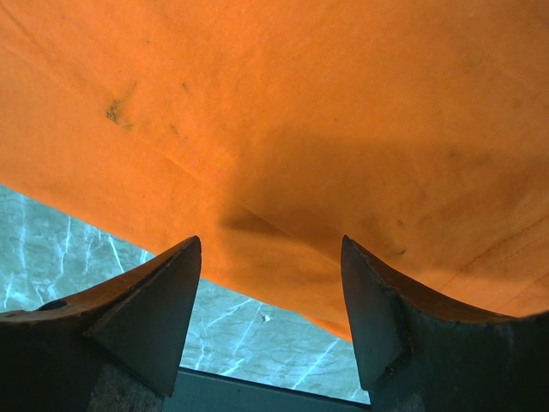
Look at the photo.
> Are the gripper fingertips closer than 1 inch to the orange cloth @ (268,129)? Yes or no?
No
